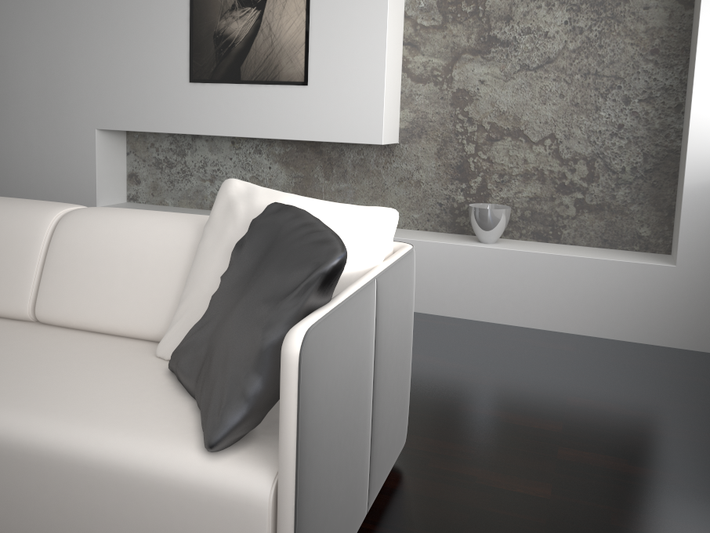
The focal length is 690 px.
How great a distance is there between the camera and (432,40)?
3.63 metres

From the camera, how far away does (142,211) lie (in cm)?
218

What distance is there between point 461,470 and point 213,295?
3.04ft

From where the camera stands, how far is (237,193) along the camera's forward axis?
193 centimetres

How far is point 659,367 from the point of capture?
3.01 meters

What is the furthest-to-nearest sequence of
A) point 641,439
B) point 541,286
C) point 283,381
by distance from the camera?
point 541,286 → point 641,439 → point 283,381

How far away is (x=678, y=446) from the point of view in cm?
231

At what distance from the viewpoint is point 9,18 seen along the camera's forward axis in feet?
14.0

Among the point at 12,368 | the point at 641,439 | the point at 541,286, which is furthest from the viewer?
the point at 541,286

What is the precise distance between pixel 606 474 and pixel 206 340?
127cm

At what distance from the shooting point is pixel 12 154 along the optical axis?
176 inches

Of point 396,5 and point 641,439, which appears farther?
point 396,5

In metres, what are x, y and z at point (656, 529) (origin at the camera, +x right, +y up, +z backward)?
(0.78, -0.68, -1.86)

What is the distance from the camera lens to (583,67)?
340cm

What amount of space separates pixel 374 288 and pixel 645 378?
5.70 feet

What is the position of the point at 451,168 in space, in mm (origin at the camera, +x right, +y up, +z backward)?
(530, 538, -3741)

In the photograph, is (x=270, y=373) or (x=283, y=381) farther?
(x=270, y=373)

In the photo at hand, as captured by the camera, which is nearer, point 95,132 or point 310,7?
point 310,7

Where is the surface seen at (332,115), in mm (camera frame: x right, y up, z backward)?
(-120, 804, -3627)

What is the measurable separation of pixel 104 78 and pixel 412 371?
265 cm

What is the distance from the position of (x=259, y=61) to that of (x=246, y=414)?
2.75 meters

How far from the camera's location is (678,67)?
10.7 ft

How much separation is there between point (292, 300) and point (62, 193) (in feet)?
11.5
